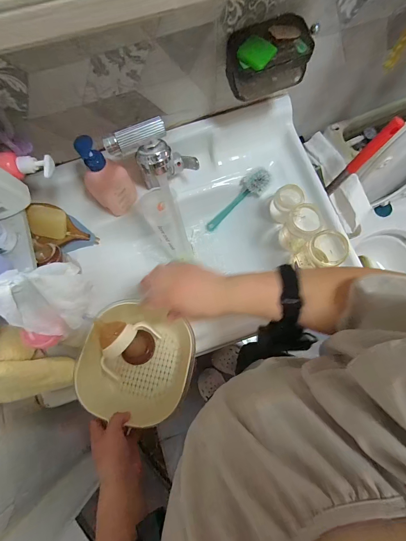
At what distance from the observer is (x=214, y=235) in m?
0.736

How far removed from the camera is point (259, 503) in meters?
0.196

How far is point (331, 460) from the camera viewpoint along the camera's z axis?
18.0 centimetres

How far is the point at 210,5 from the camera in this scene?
0.403 meters

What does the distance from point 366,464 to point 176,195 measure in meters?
0.614

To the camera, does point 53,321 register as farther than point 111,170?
No

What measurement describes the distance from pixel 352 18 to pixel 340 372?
62.9 centimetres

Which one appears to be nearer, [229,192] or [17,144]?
[17,144]

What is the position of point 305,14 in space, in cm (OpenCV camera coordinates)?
(17.5, -43.6, 46.0)

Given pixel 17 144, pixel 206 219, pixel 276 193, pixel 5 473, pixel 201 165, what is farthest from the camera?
pixel 206 219

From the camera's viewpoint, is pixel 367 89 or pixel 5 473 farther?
pixel 367 89

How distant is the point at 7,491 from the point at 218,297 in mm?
426

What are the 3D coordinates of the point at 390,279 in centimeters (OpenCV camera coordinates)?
(18.9, 0.9, 27.3)

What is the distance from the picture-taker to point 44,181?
58.9 cm

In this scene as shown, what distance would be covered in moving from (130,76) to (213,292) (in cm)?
39.8

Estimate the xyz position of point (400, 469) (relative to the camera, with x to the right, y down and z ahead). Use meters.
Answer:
(0.107, 0.109, 0.147)

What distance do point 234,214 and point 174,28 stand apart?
38.6cm

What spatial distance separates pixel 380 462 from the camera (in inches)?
6.20

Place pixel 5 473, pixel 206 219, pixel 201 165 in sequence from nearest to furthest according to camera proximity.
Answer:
pixel 5 473
pixel 201 165
pixel 206 219

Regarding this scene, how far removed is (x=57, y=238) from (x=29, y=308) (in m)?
0.238

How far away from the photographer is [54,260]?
52.0 cm

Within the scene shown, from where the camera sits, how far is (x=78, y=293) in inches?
17.04

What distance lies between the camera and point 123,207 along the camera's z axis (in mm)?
611
